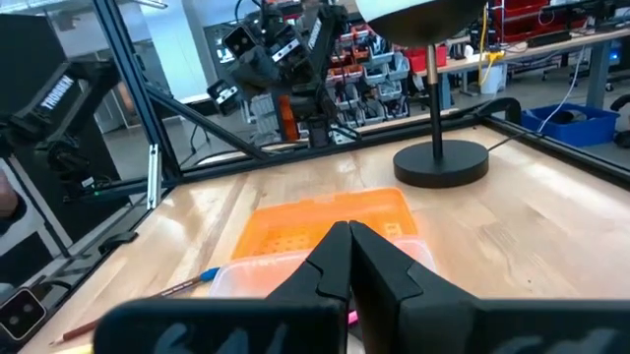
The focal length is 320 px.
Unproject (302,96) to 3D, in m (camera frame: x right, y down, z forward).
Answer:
(-0.030, -0.176, 0.686)

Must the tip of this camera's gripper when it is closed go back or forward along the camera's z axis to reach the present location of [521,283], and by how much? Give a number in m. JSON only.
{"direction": "forward", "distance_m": 0.182}

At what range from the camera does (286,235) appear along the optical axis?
434 millimetres

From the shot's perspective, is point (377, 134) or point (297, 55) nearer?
point (297, 55)

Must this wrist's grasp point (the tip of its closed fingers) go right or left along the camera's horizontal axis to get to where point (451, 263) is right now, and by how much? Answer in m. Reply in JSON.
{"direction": "right", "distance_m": 0.131}

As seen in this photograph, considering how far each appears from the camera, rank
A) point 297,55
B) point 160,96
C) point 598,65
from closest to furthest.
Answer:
point 297,55, point 160,96, point 598,65

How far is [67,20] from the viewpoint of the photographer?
398.3cm

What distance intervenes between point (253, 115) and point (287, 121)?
17.88 inches

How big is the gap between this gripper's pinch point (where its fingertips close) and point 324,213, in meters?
0.346

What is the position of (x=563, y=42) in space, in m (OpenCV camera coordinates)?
(1.740, -0.957, 2.222)

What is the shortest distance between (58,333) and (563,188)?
0.639 metres

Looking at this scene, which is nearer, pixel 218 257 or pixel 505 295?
pixel 505 295

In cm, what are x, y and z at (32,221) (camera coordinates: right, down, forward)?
(-193.2, 29.5, 215.0)

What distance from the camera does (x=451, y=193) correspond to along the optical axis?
46.3 centimetres

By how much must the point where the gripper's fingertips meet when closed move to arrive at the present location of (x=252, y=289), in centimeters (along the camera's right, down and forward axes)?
(-8.0, 10.2, 23.5)

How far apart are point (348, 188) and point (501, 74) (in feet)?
11.009

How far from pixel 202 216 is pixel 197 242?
0.288 feet

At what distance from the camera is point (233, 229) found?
0.492 m

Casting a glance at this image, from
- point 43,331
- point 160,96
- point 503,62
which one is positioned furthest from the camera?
point 503,62

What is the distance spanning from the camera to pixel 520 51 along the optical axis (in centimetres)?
218.5

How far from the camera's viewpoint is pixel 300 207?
18.39 inches

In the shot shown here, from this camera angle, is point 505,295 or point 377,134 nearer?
point 505,295

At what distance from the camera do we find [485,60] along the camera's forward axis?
2.163 metres

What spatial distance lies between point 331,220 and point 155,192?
1.378ft

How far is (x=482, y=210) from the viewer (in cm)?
40.8

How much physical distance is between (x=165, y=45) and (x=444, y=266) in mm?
5275

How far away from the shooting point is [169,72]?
4719 millimetres
